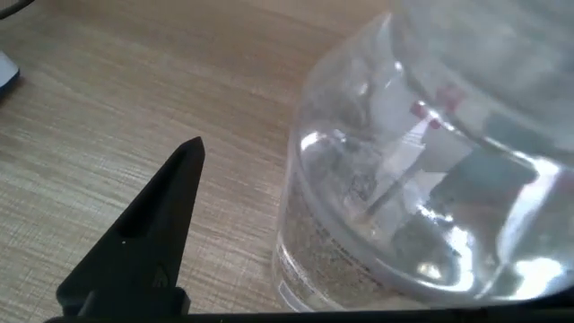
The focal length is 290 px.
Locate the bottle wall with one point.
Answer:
(430, 179)

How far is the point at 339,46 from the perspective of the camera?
0.938 ft

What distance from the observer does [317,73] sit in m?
0.264

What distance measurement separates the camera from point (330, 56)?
0.277 m
